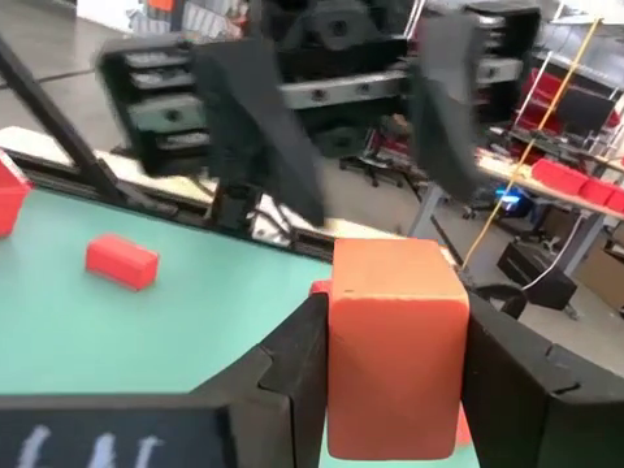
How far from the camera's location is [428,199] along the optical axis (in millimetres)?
2558

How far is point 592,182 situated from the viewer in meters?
2.226

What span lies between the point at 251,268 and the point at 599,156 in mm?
3559

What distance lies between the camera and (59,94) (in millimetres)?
3109

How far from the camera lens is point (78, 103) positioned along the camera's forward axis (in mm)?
3033

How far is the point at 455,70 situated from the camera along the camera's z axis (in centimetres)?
14.5

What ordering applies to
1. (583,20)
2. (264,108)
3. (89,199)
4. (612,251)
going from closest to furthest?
(264,108) < (89,199) < (612,251) < (583,20)

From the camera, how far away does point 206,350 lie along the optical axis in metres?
0.372

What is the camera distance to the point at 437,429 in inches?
3.70

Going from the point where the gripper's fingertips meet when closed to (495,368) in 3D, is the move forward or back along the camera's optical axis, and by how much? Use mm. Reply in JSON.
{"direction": "back", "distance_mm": 36}

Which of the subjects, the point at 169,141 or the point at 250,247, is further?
the point at 250,247

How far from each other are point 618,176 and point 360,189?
1948mm

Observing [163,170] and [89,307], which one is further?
[89,307]

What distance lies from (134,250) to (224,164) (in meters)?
0.279

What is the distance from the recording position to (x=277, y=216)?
586mm

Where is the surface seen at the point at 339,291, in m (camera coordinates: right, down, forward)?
(0.006, 0.013, 0.091)

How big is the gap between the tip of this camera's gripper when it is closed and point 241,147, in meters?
0.096

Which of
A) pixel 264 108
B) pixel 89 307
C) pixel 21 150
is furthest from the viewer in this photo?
pixel 21 150

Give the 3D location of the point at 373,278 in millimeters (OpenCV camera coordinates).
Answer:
(15, 10, 97)

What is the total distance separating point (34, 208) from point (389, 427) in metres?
0.500

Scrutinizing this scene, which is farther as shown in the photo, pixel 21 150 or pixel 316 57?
pixel 21 150

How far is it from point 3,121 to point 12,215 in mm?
2565

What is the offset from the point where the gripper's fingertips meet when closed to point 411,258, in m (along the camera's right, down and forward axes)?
(0.007, -0.013, 0.002)

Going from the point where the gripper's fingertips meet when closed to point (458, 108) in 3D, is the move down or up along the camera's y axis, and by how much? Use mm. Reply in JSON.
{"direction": "up", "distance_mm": 60}

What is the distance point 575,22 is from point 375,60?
4.662 metres

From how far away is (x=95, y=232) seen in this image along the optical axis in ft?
1.541

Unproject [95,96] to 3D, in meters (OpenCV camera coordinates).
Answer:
(-1.622, -1.034, 3.284)
